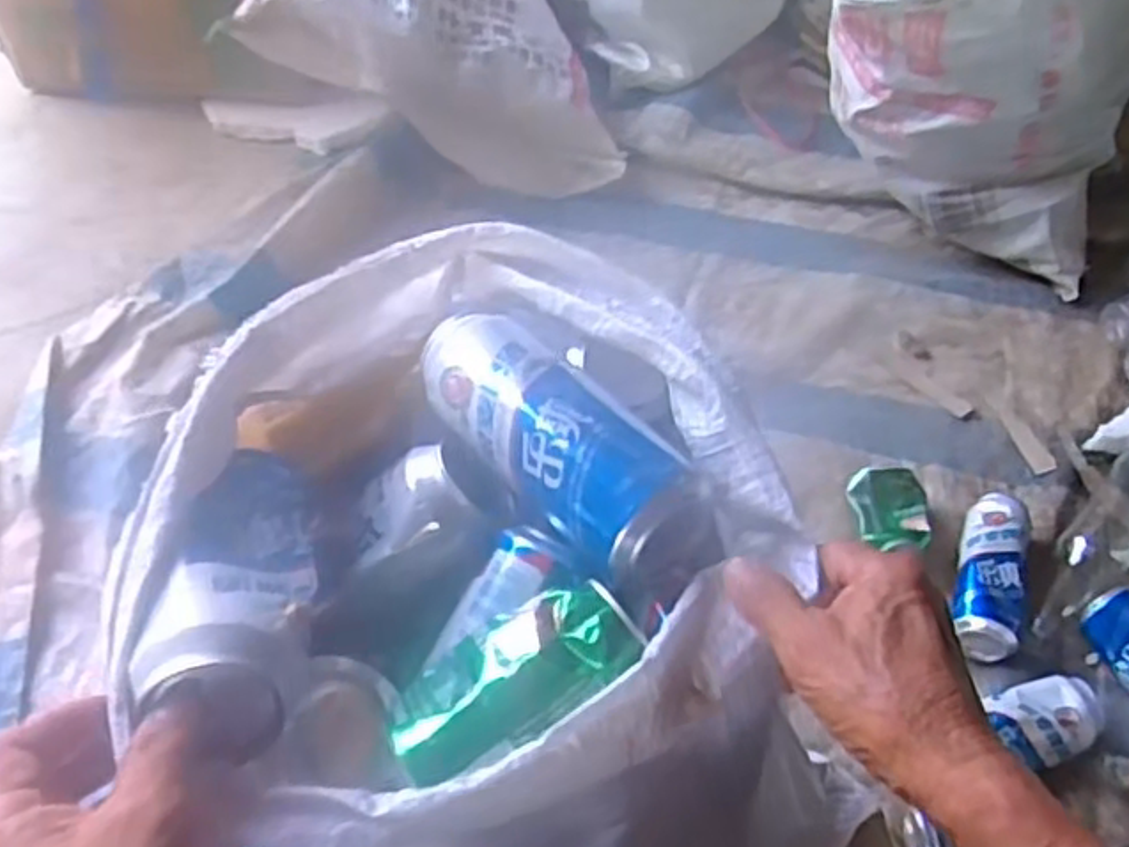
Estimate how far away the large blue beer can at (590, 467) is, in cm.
51.3
